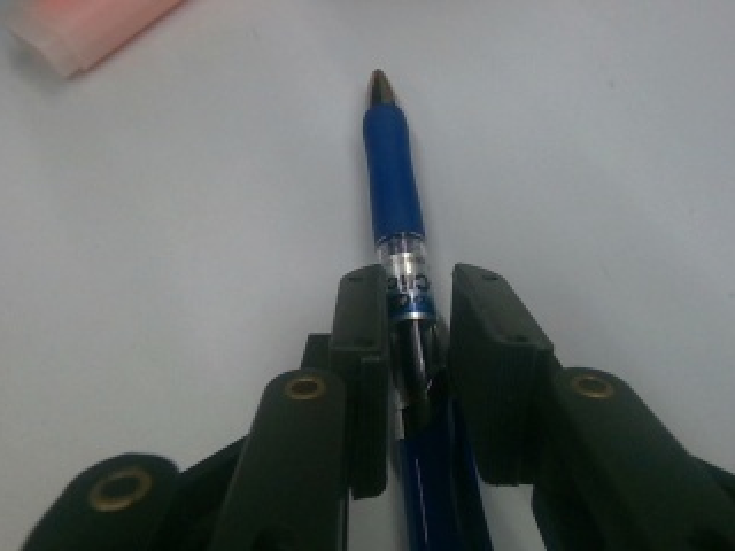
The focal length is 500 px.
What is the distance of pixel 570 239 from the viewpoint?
123 millimetres

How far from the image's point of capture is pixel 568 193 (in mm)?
129

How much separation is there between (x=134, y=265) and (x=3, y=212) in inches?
1.61

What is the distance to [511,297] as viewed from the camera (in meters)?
0.082

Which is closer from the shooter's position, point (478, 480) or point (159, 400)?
point (478, 480)

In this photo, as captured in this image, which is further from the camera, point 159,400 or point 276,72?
point 276,72

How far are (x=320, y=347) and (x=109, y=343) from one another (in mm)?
60

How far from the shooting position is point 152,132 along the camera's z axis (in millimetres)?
139

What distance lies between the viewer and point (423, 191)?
0.425 feet

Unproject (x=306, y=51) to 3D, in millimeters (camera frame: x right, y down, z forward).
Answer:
(-19, -69, 152)

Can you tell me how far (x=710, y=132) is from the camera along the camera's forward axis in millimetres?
137

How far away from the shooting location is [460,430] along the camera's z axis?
0.085 meters

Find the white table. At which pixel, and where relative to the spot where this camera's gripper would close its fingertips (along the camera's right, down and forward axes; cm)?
(681, 138), offset (7.8, -4.4, 2.4)

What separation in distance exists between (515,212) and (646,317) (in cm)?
3.9

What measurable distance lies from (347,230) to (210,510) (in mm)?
77

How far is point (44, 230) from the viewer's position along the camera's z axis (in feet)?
0.412

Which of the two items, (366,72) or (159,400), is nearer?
(159,400)

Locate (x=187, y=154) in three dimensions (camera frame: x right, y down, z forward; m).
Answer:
(-0.049, -0.033, 0.136)
